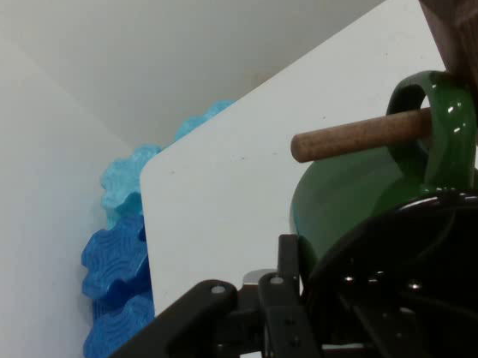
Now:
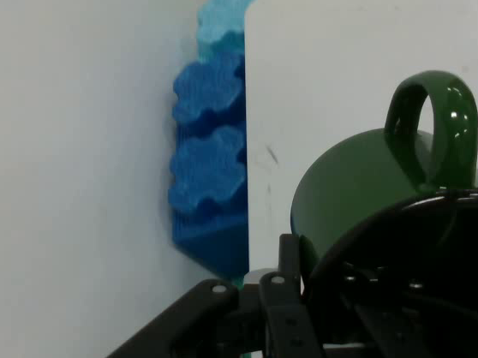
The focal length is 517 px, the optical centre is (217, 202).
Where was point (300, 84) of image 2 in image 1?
[198, 242]
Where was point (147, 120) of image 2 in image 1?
[55, 303]
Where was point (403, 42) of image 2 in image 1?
[286, 187]
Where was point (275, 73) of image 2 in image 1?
[174, 233]
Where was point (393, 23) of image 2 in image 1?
[274, 169]
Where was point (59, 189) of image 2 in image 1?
out of view
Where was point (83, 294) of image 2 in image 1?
out of view
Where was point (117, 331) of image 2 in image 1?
out of view
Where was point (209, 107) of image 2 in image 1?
[118, 277]
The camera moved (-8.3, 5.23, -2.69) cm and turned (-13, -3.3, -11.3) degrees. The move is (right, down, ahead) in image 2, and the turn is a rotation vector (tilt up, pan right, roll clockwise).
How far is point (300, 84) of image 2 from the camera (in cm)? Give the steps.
In image 1: (198, 242)
Lens distortion: small
With the camera's turn undone = (198, 242) rotated by (13, 3.3, 11.3) degrees = (232, 123)
Parallax in x = 232 - 300 = -68 px
Pixels from centre = 232 - 217 = 15 px
Depth = (focal length * move right - pixels from centre * move ahead) / parallax = (517 * (-8.3) - 15 * (-2.69)) / (-68) = (-4291.1 - (-40.35)) / (-68) = -4250.75 / (-68) = 62.5 cm
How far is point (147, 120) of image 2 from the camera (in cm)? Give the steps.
In image 1: (55, 303)
Lens distortion: small
With the camera's turn undone = (55, 303) rotated by (13, 3.3, 11.3) degrees = (84, 155)
Parallax in x = 84 - 147 = -63 px
Pixels from centre = 84 - 217 = -133 px
Depth = (focal length * move right - pixels from centre * move ahead) / parallax = (517 * (-8.3) - (-133) * (-2.69)) / (-63) = (-4291.1 - 357.77) / (-63) = -4648.87 / (-63) = 73.8 cm
